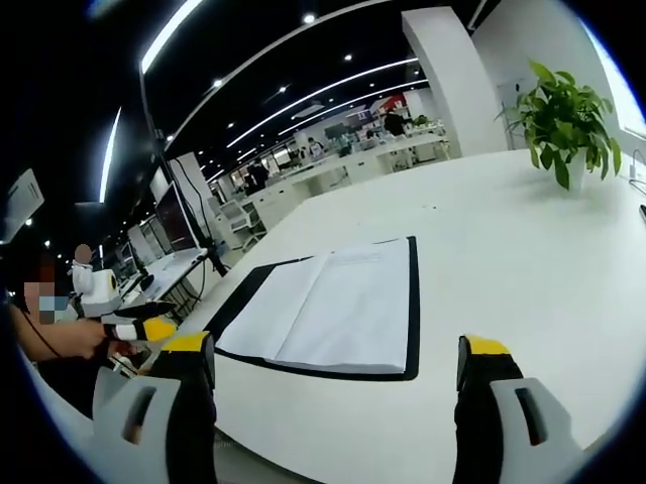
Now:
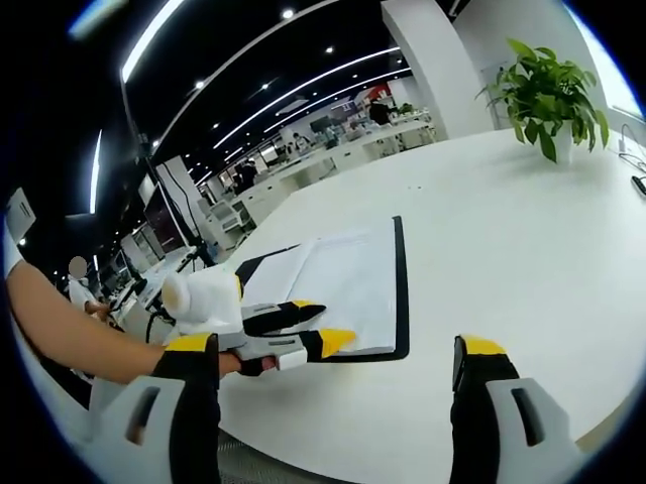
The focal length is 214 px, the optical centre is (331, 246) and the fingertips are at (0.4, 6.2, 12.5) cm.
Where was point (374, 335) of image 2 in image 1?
[385, 352]
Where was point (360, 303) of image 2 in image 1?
[373, 321]
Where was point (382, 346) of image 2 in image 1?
[392, 364]
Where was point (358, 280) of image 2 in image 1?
[372, 298]
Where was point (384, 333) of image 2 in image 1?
[394, 352]
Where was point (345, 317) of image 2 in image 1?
[357, 334]
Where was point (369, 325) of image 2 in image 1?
[381, 343]
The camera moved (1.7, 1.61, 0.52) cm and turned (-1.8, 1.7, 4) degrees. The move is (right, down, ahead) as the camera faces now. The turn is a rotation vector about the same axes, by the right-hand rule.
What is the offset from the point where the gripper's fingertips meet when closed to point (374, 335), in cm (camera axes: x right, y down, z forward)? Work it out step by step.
In image 1: (385, 352)
Lens distortion: too large to triangulate
Depth ≈ 22.3 cm
Right of the camera ≈ 4.9 cm
Down from the camera ≈ 10.0 cm
From the fingertips = (right, down, depth) - fingertips = (4.9, 10.0, 22.3) - (0.4, 6.2, 12.5) = (4.5, 3.8, 9.8) cm
Would closing now pinch that exact spot? no
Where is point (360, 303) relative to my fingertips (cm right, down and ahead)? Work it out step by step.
In image 1: (373, 321)
Lens distortion: too large to triangulate
Depth ≈ 27.6 cm
Right of the camera ≈ 3.9 cm
Down from the camera ≈ 7.6 cm
From the fingertips = (right, down, depth) - fingertips = (3.9, 7.6, 27.6) - (0.4, 6.2, 12.5) = (3.5, 1.4, 15.1) cm
Would closing now pinch that exact spot? no
